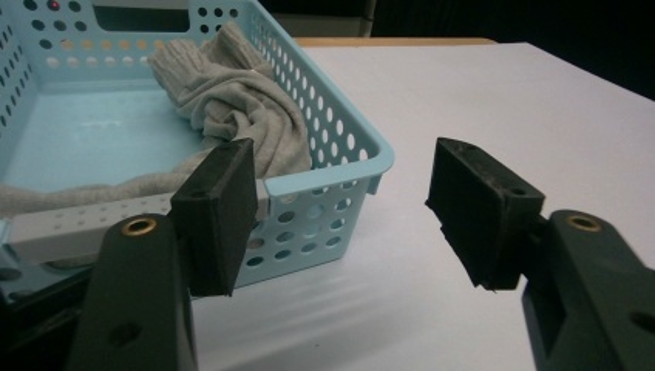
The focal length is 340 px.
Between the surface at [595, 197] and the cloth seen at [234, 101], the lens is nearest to the cloth seen at [234, 101].
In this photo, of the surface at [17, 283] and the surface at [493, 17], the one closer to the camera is the surface at [17, 283].
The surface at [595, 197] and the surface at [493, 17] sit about 41 inches from each other.
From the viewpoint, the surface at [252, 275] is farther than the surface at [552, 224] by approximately 5 inches.
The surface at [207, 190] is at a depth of 3 inches.
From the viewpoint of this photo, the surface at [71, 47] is 12 inches away.
